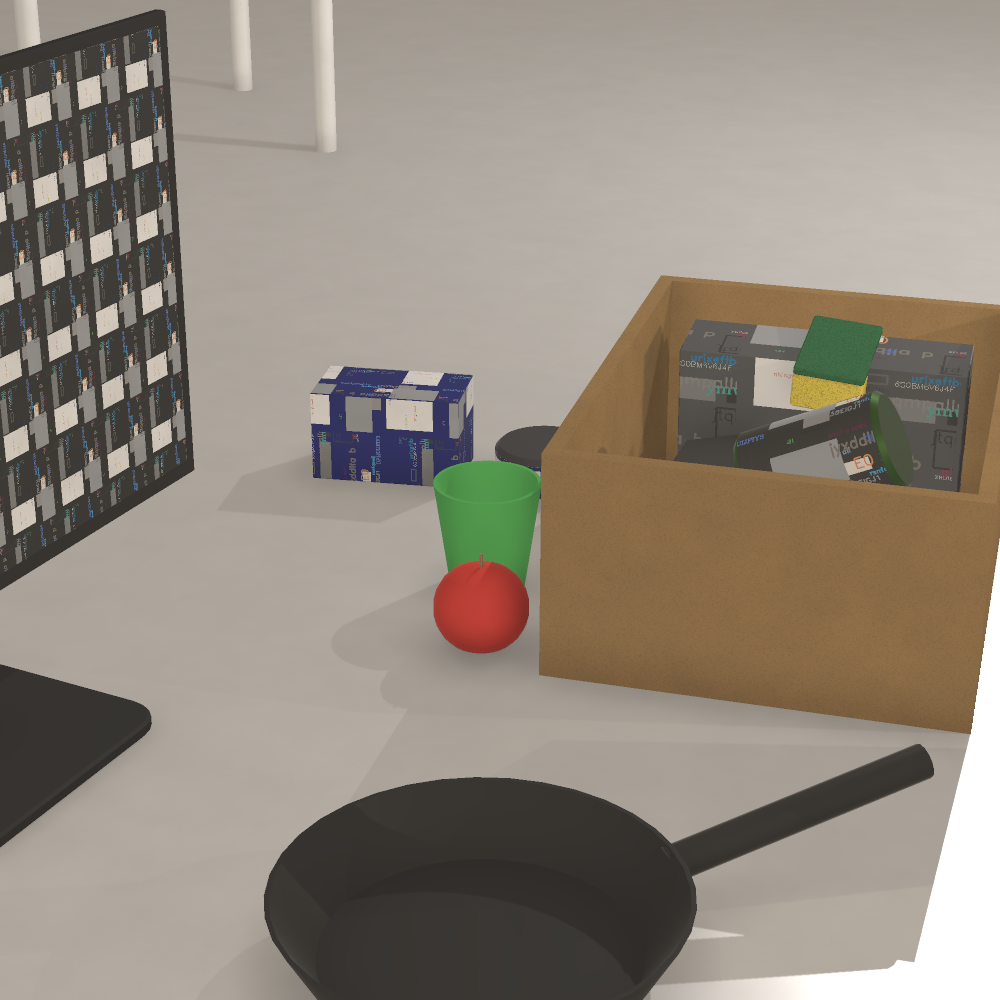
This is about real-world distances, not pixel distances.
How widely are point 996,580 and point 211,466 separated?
0.671m

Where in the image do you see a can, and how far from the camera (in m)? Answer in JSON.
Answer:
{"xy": [833, 443], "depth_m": 1.451}

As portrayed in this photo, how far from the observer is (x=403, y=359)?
81.31 inches

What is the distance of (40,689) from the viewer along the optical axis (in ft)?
4.734

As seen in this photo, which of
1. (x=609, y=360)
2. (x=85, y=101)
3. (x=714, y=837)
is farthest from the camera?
(x=609, y=360)

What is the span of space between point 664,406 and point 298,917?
72.4 cm

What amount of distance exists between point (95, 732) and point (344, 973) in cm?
31.0

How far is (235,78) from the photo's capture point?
309.5cm

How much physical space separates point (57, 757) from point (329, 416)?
0.496 m

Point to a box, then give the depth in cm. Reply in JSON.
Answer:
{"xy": [390, 424], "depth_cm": 176.6}

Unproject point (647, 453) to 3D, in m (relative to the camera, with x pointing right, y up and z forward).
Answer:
(0.122, 0.038, 1.730)

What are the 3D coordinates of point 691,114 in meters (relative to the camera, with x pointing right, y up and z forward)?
(0.271, 0.546, 2.974)

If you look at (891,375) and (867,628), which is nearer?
(867,628)

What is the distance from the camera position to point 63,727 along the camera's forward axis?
139.6 centimetres

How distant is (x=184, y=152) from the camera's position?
9.119ft

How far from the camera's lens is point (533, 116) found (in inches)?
116.59

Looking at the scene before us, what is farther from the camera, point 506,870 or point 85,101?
point 85,101

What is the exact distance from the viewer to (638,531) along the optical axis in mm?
1417

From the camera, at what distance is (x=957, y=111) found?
2993 mm
